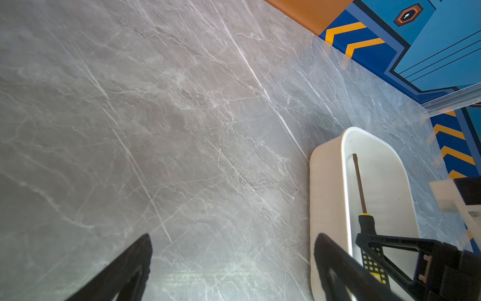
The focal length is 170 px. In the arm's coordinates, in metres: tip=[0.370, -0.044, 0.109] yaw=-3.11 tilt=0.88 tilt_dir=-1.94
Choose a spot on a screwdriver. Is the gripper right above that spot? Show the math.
Screwdriver: pixel (366, 220)
Going straight down, the gripper lands at: (193, 228)
Error right in the image ~ 0.252 m
Error up in the image ~ 0.003 m
Image right, in the arm's axes = (cos(yaw), sin(yaw)) = (cos(-3.11), sin(-3.11)) = (-1.000, -0.032)
Image up, in the arm's axes = (-sin(yaw), cos(yaw)) = (0.032, -1.000)
Move = error right * image right + error up * image up = 0.252 * (-1.000, -0.032) + 0.003 * (0.032, -1.000) = (-0.252, -0.011) m
Target = tip + move = (0.370, -0.044) + (-0.252, -0.011) = (0.118, -0.055) m
Length of the move = sqrt((-0.252)**2 + (-0.011)**2) = 0.252 m
Lined up (within 0.02 m)? 0.252 >= 0.02, so no
